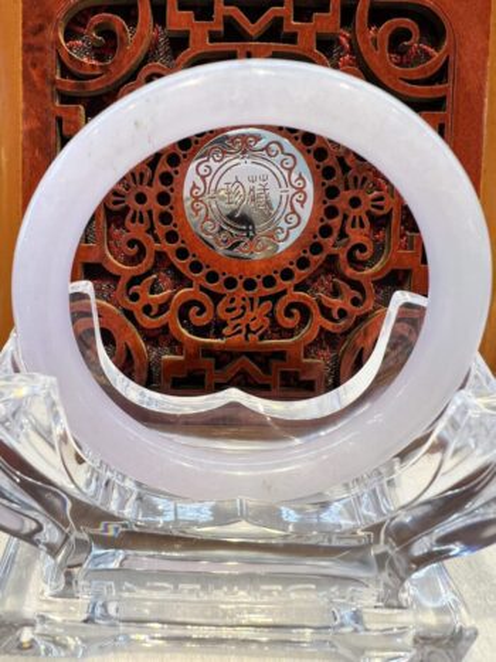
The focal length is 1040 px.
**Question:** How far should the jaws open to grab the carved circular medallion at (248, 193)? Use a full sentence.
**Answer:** The width of the carved circular medallion at (248, 193) is 27 mm.

